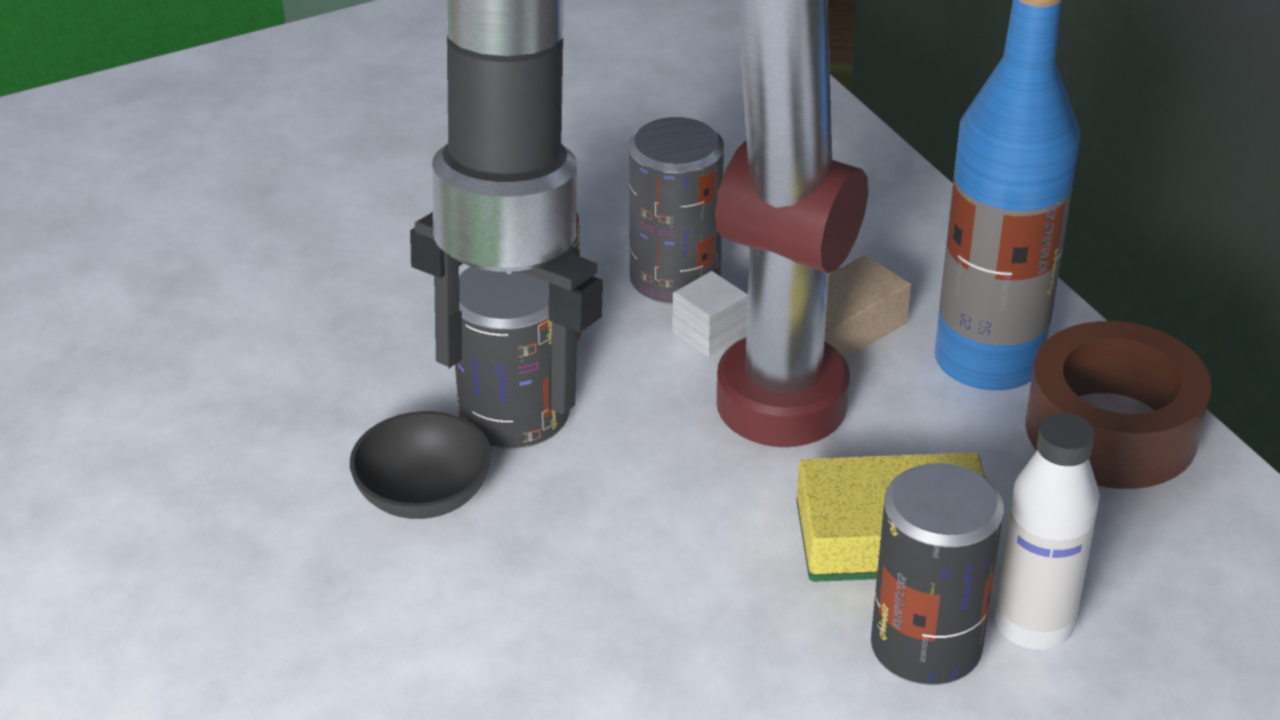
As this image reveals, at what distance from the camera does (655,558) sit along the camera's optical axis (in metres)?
1.276

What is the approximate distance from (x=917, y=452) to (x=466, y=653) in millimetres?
334

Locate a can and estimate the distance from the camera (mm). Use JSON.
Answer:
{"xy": [673, 205], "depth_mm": 1410}

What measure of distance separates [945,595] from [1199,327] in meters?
0.693

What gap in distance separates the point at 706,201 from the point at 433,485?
0.910 ft

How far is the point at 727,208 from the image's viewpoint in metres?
1.262

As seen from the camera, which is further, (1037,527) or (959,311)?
(959,311)

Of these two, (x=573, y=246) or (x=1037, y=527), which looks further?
(x=573, y=246)

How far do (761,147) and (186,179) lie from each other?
569 mm

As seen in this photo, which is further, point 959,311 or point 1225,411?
point 1225,411

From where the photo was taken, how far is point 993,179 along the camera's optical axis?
1.292 metres

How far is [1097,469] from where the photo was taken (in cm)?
131.6

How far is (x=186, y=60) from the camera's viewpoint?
68.07 inches

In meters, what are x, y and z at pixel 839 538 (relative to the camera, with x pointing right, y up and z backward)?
(0.120, -0.108, -1.237)

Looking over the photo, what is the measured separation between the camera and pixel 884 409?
1.382m

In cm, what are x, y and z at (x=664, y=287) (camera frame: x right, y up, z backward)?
(1.7, 5.1, -145.6)

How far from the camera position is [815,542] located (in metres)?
1.237

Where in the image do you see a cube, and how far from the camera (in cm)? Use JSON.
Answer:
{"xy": [710, 313], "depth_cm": 140.3}

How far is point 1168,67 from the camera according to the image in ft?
5.492
